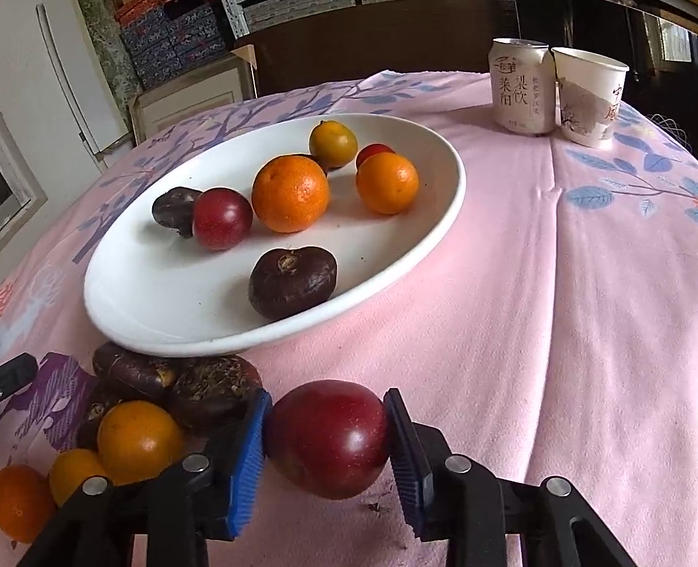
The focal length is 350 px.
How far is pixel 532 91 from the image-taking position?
0.242m

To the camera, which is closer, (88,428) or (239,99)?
(88,428)

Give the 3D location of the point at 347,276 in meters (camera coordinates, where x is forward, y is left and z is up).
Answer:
(0.172, 0.001, 0.003)

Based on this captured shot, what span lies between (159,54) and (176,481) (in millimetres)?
1664

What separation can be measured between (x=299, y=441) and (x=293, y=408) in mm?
10

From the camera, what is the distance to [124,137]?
1.226 metres

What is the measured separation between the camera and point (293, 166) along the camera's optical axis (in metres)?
0.188

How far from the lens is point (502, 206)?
20.0cm

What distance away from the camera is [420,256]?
0.135 metres

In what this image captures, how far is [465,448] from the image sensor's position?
0.109 meters

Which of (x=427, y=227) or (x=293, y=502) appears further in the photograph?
(x=427, y=227)

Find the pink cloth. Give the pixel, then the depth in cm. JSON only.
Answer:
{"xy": [579, 349], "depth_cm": 12.2}

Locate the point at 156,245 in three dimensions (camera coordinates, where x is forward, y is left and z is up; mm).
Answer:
(238, 147, 32)

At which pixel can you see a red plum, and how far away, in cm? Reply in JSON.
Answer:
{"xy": [329, 439], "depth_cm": 8.8}

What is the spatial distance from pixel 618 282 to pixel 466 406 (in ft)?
0.349

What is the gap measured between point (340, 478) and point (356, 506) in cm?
2.8

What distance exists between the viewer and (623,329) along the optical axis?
12.0cm

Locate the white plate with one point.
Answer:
(146, 321)

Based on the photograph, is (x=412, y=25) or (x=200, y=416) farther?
(x=412, y=25)

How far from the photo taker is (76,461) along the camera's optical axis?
3.84 inches

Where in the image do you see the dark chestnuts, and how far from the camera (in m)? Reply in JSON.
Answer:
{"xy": [213, 395], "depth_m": 0.122}
